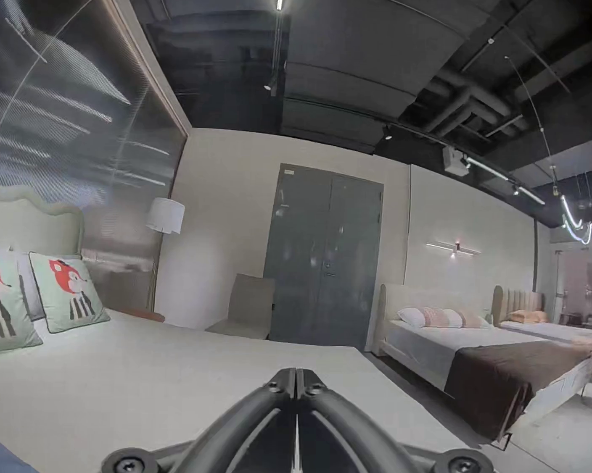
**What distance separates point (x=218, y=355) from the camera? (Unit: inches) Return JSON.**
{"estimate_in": 36.0}

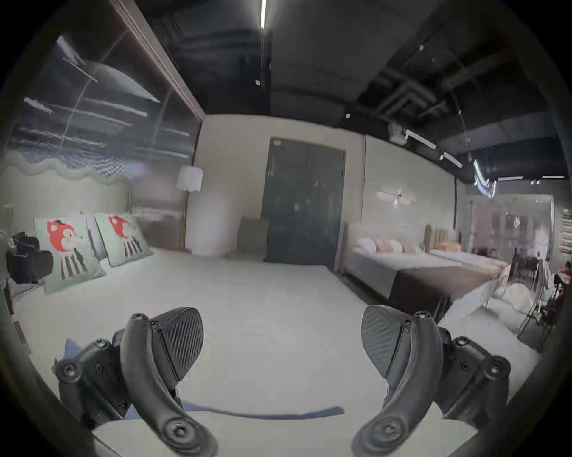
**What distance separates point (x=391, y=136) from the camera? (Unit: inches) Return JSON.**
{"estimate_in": 115.8}

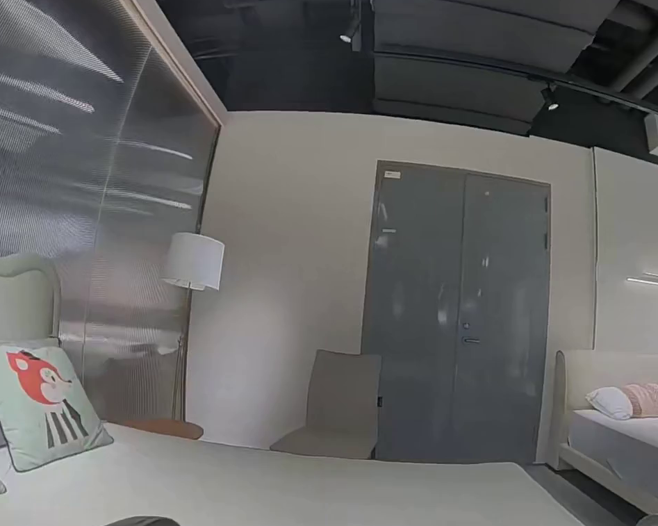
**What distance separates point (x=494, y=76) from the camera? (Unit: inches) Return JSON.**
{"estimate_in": 96.0}

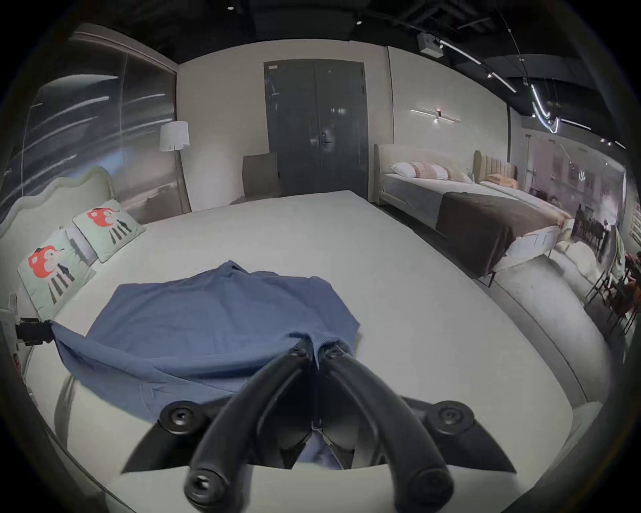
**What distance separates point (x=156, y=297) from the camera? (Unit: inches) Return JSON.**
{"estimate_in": 13.5}

